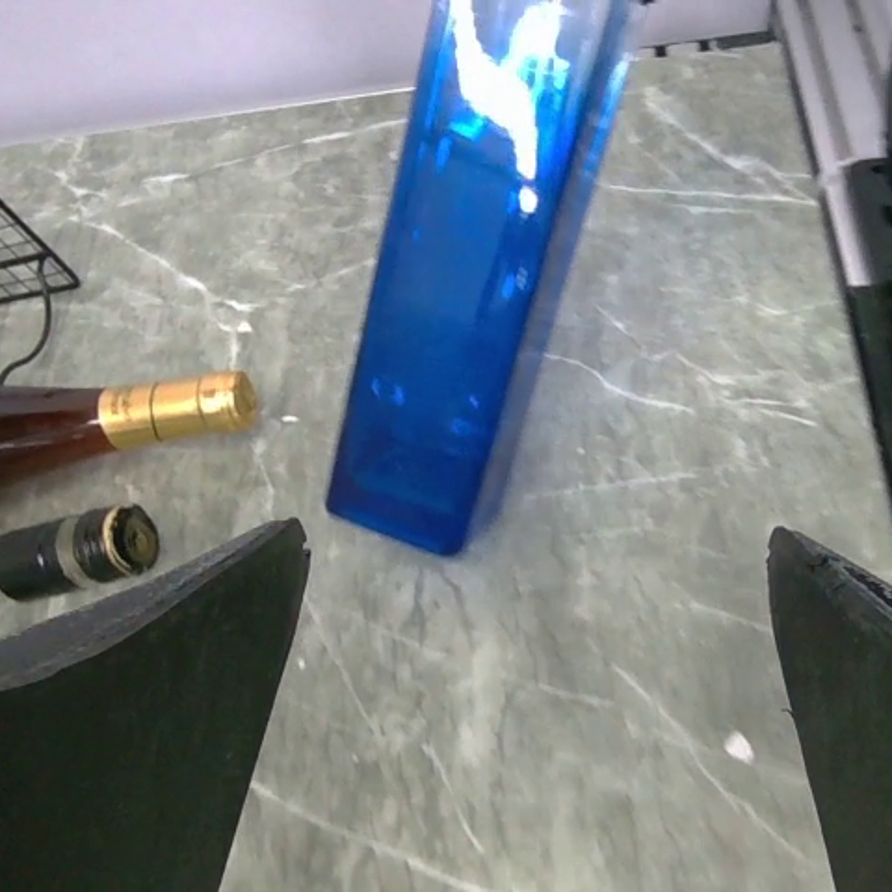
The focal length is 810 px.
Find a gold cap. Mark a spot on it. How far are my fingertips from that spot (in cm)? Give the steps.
Where the fingertips would meet: at (533, 545), depth ≈ 14.9 cm
Gold cap: at (149, 413), depth ≈ 36.1 cm
Forward = object depth − fingertip depth = 36.1 − 14.9 = 21.2 cm
Right of the fingertips ≈ -18.2 cm
Down from the fingertips ≈ -3.4 cm
Straight-line distance = √(forward² + right² + down²) = √(21.2² + (-18.2)² + (-3.4)²) = 28.1 cm
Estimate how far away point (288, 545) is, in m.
0.142
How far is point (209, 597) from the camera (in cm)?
11.0
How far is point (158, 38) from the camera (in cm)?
56.2
